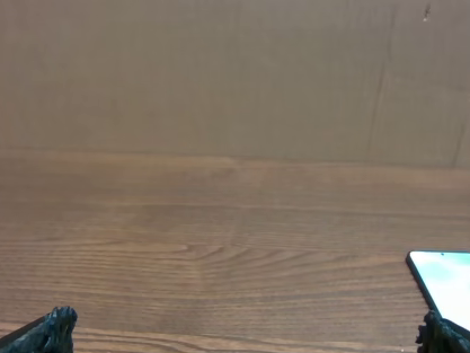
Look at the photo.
<question>Please estimate the fingertips' distance from the phone seen at 464,292. (in centimeters)</question>
<answer>31.6</answer>
